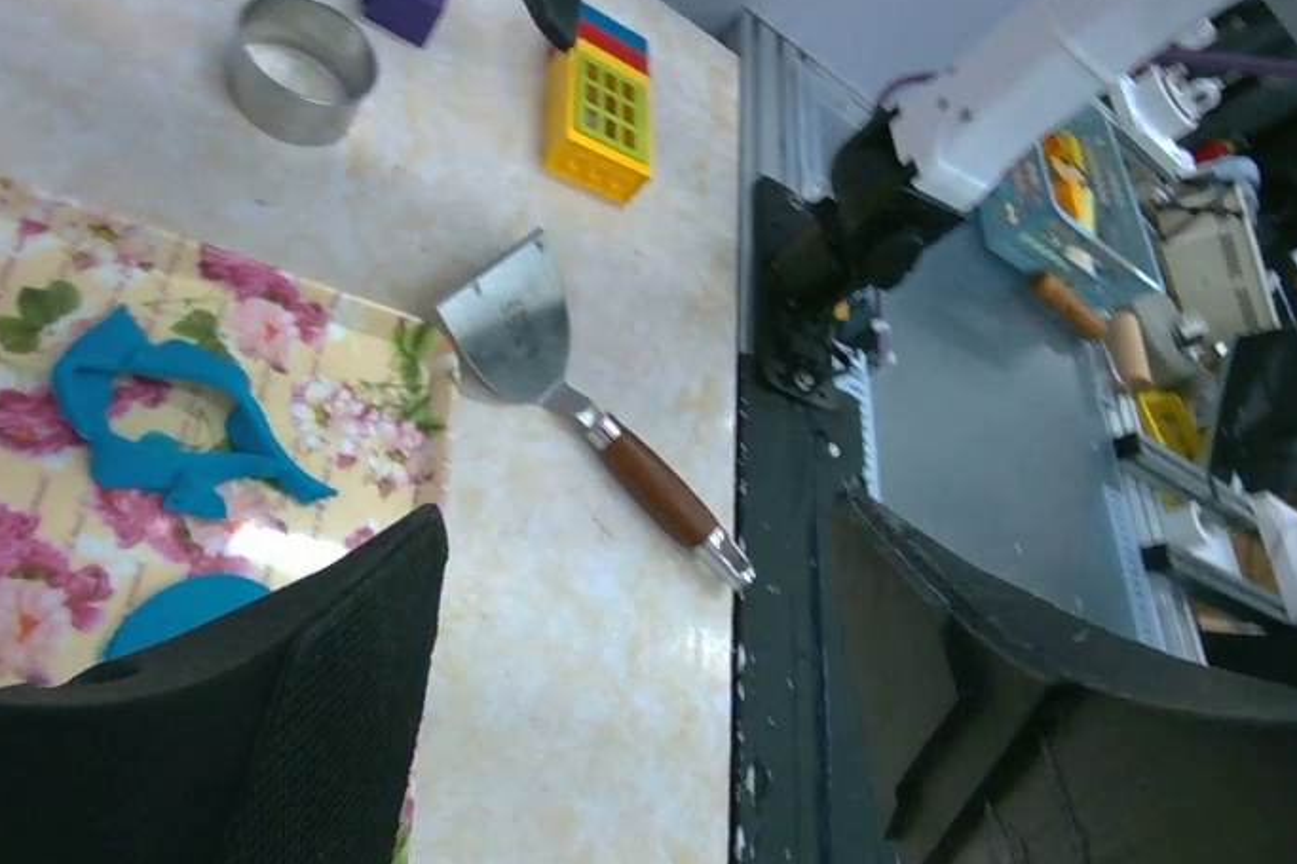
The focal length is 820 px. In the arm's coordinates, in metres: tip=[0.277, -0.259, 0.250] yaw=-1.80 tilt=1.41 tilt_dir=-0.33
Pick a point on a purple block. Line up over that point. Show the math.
Purple block: at (413, 12)
Spot straight below the gripper: (327, 710)
Gap right in the picture ≈ -0.032 m, after correcting for the viewing angle (in raw pixels, the point is right of the landing spot)
Gap up in the picture ≈ 0.384 m
Picture right, in the arm's axes = (cos(yaw), sin(yaw)) = (cos(-1.80), sin(-1.80)) = (-0.227, -0.974)
Picture up, in the arm's axes = (-sin(yaw), cos(yaw)) = (0.974, -0.227)
Move = gap right · picture right + gap up · picture up = -0.032 · (-0.227, -0.974) + 0.384 · (0.974, -0.227) = (0.381, -0.056) m
Target = tip + move = (0.277, -0.259) + (0.381, -0.056) = (0.658, -0.315) m
Distance to move = √(0.381² + (-0.056)²) = 0.385 m
Lined up before the move (within 0.02 m)? 0.385 ≥ 0.02, so no
